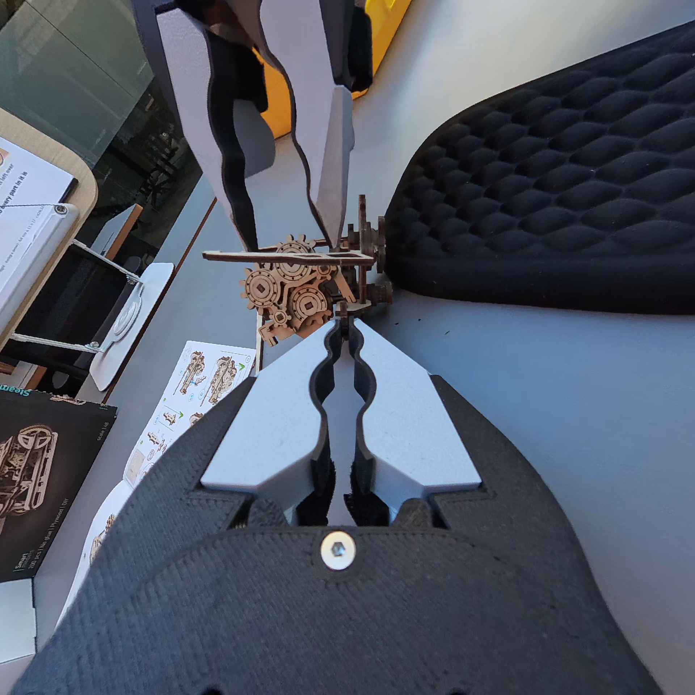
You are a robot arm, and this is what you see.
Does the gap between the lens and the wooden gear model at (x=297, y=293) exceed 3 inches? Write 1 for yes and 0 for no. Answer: 1
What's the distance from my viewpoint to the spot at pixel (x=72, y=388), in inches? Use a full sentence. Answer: Seen from the camera, the spot at pixel (x=72, y=388) lies at a depth of 48.2 inches.
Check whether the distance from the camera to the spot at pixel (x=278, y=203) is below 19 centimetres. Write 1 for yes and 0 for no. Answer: 0
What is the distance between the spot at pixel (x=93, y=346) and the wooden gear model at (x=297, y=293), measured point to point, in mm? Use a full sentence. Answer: The distance of the spot at pixel (x=93, y=346) from the wooden gear model at (x=297, y=293) is about 529 millimetres.
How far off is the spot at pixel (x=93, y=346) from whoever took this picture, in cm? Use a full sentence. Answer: From the lens, the spot at pixel (x=93, y=346) is about 49.2 centimetres away.
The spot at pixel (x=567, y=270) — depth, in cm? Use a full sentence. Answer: The camera is separated from the spot at pixel (x=567, y=270) by 11.1 centimetres.
